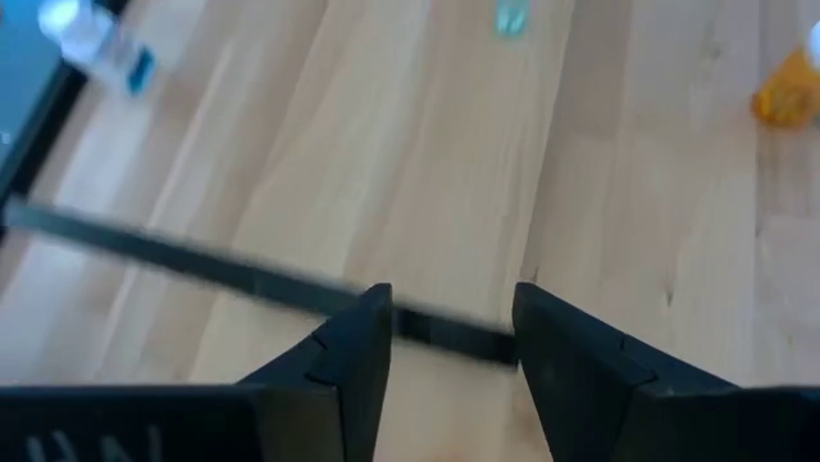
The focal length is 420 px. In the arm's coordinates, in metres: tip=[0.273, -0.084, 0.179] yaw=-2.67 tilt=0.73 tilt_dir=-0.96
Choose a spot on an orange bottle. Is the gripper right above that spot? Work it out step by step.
Orange bottle: at (787, 96)
Going straight down, the gripper lands at: (453, 315)
Error right in the image: about 0.227 m
Error up in the image: about 0.165 m
Image right, in the arm's axes = (cos(yaw), sin(yaw)) = (cos(-2.67), sin(-2.67)) = (-0.891, -0.454)
Image up, in the arm's axes = (-sin(yaw), cos(yaw)) = (0.454, -0.891)
Move = error right * image right + error up * image up = 0.227 * (-0.891, -0.454) + 0.165 * (0.454, -0.891) = (-0.127, -0.250) m
New position = tip + move = (0.273, -0.084) + (-0.127, -0.250) = (0.146, -0.334) m
Distance to move = sqrt((-0.127)^2 + (-0.250)^2) = 0.280 m
Lined up (within 0.02 m)? 0.280 >= 0.02, so no
